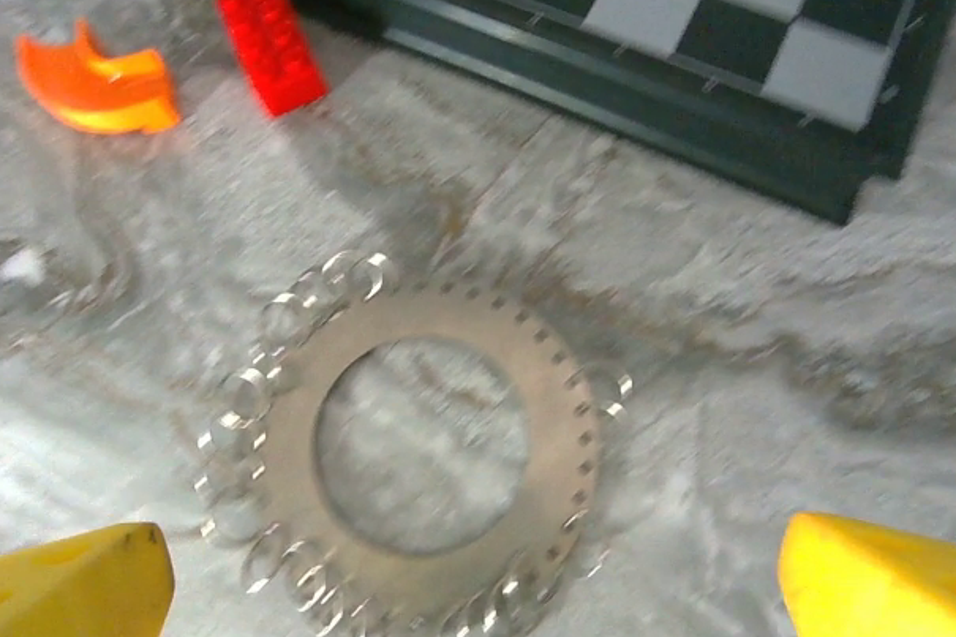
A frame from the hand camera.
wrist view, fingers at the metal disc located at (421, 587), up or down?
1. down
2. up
1
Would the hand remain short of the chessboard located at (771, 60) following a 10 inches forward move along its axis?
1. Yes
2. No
2
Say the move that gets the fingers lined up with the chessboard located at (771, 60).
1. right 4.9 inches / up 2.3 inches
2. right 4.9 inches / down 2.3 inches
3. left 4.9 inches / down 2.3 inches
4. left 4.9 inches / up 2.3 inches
1
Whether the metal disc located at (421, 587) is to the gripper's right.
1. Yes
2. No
2
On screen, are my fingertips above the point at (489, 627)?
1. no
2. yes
2
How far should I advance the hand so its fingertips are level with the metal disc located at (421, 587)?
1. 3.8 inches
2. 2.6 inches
1
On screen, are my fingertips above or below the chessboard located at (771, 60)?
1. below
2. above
1
